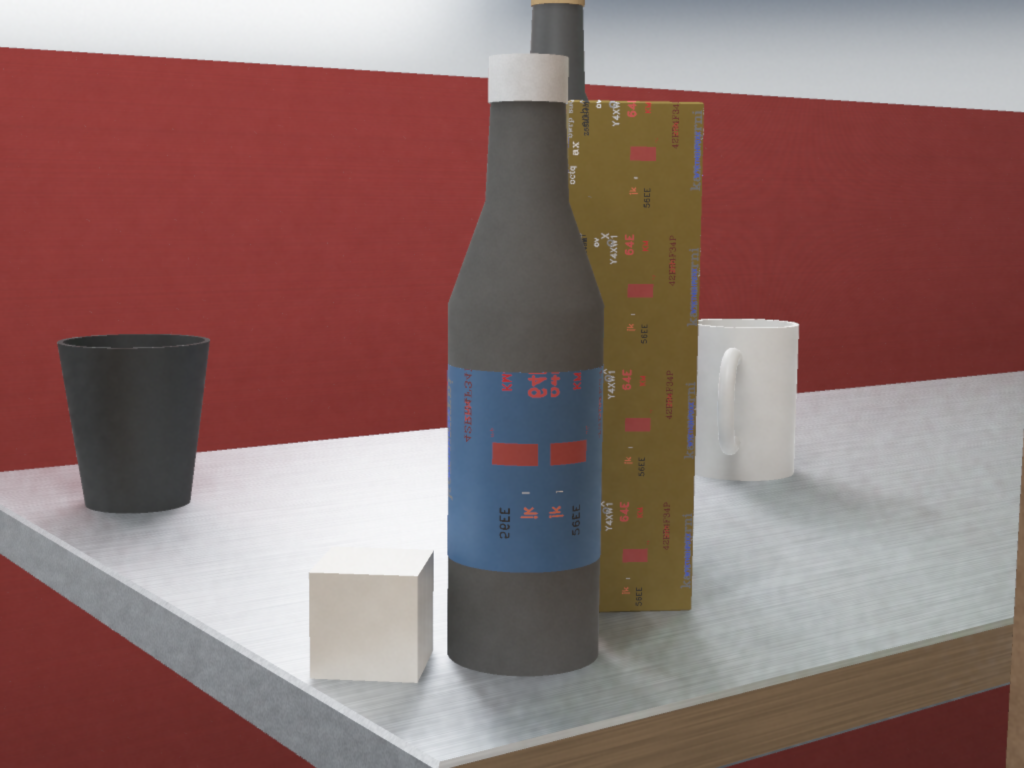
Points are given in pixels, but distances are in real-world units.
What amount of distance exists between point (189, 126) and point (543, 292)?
777mm

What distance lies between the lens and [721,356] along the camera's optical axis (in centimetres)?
93.9

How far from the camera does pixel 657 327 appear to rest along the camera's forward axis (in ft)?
2.06

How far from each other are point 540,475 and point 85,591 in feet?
0.98

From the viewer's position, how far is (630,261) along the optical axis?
0.62 metres

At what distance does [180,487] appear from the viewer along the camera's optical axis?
846mm

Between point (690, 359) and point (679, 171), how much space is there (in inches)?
3.14

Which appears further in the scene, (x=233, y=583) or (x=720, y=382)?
(x=720, y=382)

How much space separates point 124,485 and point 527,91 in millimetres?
396

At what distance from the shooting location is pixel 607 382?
0.63 meters

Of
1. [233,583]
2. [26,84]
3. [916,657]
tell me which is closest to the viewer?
[916,657]

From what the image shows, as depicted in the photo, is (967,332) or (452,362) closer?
(452,362)

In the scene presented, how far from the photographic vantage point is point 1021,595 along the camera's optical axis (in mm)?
275

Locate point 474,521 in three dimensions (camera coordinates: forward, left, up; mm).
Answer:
(556, 14, -52)

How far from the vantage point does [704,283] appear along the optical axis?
5.243ft

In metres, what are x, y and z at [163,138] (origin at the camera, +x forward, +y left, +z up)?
(1.231, 0.290, 0.204)

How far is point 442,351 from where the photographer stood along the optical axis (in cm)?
141.3
